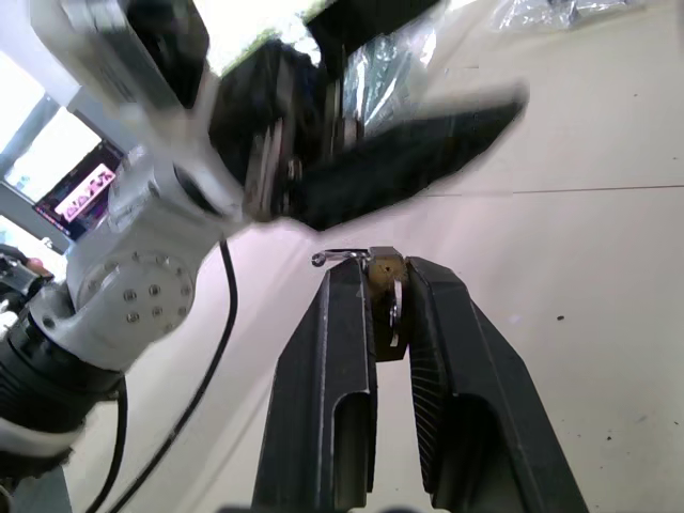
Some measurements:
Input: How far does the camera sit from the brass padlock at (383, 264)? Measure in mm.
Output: 93 mm
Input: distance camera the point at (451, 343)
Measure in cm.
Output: 6.6 cm
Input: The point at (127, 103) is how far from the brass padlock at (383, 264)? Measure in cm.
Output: 8.1 cm
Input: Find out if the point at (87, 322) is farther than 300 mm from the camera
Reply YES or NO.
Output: NO
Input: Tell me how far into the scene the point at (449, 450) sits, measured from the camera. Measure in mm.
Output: 65 mm
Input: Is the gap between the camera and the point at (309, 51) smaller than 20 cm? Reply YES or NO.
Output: YES
